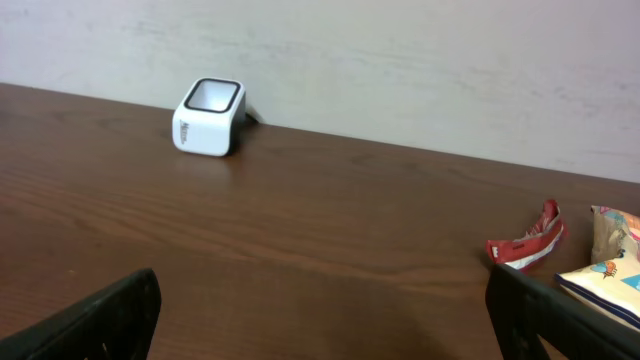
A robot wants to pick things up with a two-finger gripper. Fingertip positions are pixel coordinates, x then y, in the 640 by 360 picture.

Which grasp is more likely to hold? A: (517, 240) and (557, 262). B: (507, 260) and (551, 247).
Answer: A

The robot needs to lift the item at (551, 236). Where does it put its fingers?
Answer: [[511, 225], [572, 260]]

